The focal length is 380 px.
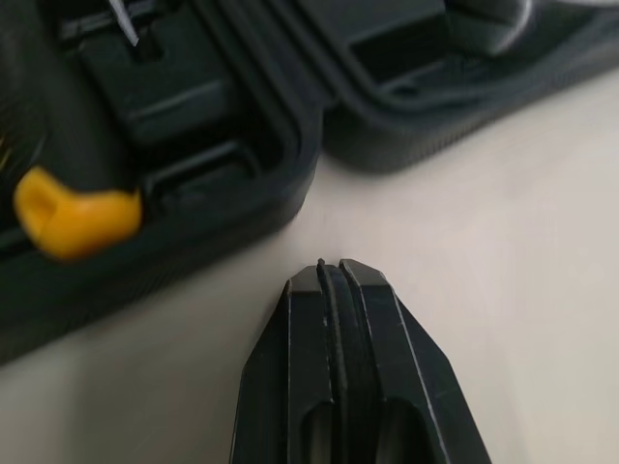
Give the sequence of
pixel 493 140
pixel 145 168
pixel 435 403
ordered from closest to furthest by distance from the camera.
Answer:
pixel 435 403 < pixel 145 168 < pixel 493 140

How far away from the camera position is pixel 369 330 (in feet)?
0.210

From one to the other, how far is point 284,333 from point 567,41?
11.7cm

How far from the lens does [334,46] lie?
0.097m

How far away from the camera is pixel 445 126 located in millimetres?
94

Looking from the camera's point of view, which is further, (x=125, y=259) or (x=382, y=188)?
(x=382, y=188)

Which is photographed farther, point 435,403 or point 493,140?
point 493,140

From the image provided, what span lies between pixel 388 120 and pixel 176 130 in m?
0.051

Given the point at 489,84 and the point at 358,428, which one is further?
the point at 489,84

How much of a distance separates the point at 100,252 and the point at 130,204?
1.2cm

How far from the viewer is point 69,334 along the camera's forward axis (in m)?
0.089

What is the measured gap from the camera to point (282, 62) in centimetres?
9.6

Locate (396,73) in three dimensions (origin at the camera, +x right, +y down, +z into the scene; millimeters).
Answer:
(25, -46, 110)

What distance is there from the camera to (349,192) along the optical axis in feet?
0.364

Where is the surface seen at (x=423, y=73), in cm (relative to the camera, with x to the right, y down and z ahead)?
(3.2, -4.6, 10.8)

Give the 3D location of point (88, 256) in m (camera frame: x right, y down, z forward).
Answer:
(-0.042, 0.004, 0.070)

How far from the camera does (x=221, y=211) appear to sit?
7.9 cm

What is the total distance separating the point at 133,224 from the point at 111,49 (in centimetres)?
5.4

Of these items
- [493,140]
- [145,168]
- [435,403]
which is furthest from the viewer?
[493,140]

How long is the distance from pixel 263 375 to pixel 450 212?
7.5 cm

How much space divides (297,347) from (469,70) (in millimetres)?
95

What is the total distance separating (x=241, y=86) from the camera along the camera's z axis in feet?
0.314

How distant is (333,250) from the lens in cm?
10.4
